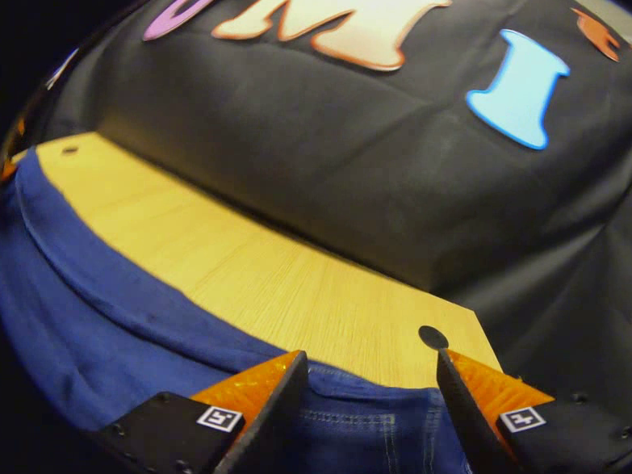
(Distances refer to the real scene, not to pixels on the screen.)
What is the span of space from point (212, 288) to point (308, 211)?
7.76 inches

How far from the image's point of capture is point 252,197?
40.6cm

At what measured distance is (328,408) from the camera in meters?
0.166

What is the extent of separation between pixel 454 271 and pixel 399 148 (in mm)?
259

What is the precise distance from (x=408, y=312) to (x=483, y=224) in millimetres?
199

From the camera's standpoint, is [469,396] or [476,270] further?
[476,270]

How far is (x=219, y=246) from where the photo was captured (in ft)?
1.107

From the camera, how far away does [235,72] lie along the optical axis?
29.8 centimetres

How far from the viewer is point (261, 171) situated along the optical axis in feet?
1.234

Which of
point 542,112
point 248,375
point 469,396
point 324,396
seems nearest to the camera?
point 469,396

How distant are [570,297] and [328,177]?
604 millimetres

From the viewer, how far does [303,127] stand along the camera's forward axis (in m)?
0.327

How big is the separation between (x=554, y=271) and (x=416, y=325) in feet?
1.081

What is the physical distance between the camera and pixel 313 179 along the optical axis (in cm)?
36.5

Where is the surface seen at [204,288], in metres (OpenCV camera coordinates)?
(-0.125, 0.061, 0.259)

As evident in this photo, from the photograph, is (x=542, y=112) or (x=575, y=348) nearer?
(x=542, y=112)

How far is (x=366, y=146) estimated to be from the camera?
1.060ft

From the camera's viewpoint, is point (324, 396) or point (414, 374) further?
point (414, 374)

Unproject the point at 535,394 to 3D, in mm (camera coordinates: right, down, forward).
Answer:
(81, 73, 54)

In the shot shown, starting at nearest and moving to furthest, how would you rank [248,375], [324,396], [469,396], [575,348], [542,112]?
[469,396], [248,375], [324,396], [542,112], [575,348]

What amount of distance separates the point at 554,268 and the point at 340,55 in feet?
1.868

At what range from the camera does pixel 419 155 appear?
1.025 feet

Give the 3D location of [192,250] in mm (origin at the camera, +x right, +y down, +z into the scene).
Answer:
(-161, 18, 305)
